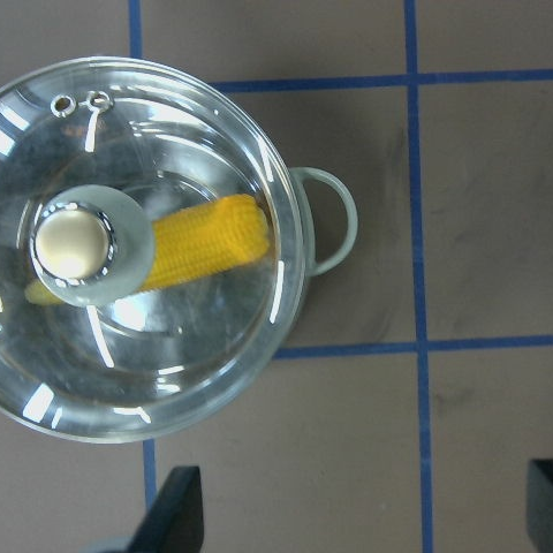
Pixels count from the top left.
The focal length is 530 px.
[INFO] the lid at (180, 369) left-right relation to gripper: left
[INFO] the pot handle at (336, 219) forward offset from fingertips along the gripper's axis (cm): 30.5
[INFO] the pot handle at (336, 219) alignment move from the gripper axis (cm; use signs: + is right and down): (0.1, -7.9)
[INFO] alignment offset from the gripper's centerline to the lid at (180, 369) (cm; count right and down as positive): (-11.9, 3.4)
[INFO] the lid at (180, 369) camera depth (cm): 40.4
